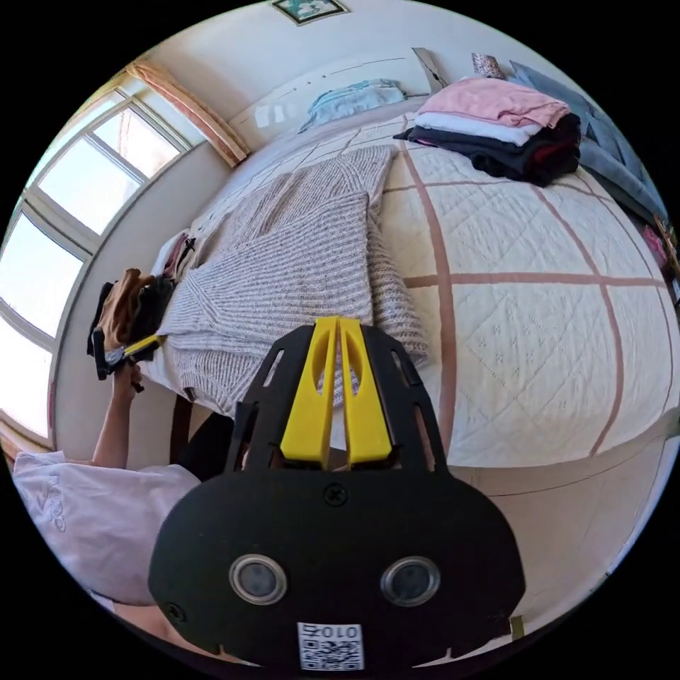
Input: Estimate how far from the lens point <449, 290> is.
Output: About 6.1 in.
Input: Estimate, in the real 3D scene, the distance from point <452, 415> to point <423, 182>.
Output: About 12.3 in.
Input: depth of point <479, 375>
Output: About 5.1 in.
